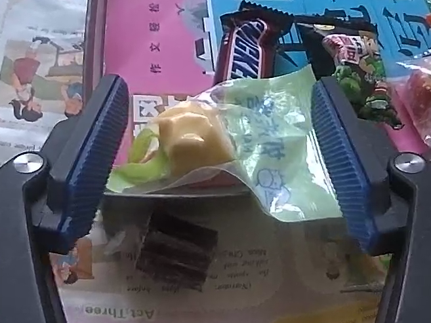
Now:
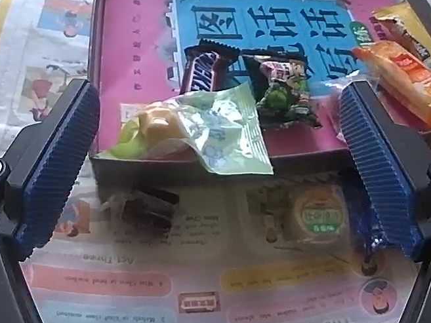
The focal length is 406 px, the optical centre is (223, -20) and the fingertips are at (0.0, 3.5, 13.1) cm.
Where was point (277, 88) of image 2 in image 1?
[349, 74]
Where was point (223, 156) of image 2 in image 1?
[284, 185]
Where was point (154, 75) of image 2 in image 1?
[178, 52]
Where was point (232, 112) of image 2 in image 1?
[291, 110]
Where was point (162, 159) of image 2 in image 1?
[194, 192]
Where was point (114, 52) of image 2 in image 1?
[124, 18]
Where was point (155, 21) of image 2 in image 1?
out of view
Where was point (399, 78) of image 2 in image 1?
out of view
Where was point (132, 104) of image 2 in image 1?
[149, 96]
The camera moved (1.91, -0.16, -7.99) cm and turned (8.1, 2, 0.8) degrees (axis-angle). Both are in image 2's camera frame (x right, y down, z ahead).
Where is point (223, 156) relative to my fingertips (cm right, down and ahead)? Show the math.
Match in image 1: (284, 185)
Lens distortion: large, but it mostly cancels out here
Without the rotation = (284, 185) rotated by (-8.1, -2, -0.8) degrees = (278, 261)
Disparity in y = 261 - 156 = 105 px
Pixels from centre = 261 - (-20) = 281 px
Depth = (focal length × move down - pixels from centre × move ahead) / disparity = (406 × (-0.16) - 281 × (-7.99)) / 105 = (-64.96 - (-2245.19)) / 105 = 2180.23 / 105 = 20.8 cm
Right of the camera ≈ 0.0 cm
Down from the camera ≈ 9.7 cm
From the fingertips = (right, down, depth) - fingertips = (0.0, 9.7, 20.8) - (0.0, 3.5, 13.1) = (0.0, 6.2, 7.7) cm
Between the fingers? no
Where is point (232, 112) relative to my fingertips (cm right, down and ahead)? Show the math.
Match in image 1: (291, 110)
Lens distortion: small
Without the rotation = (291, 110) rotated by (-8.1, -2, -0.8) degrees = (282, 175)
Disparity in y = 175 - 112 = 63 px
Pixels from centre = 175 - (-20) = 195 px
Depth = (focal length × move down - pixels from centre × move ahead) / disparity = (406 × (-0.16) - 195 × (-7.99)) / 63 = (-64.96 - (-1558.05)) / 63 = 1493.09 / 63 = 23.7 cm
Right of the camera ≈ 0.5 cm
Down from the camera ≈ 8.1 cm
From the fingertips = (right, down, depth) - fingertips = (0.5, 8.1, 23.7) - (0.0, 3.5, 13.1) = (0.5, 4.6, 10.6) cm
Between the fingers? no
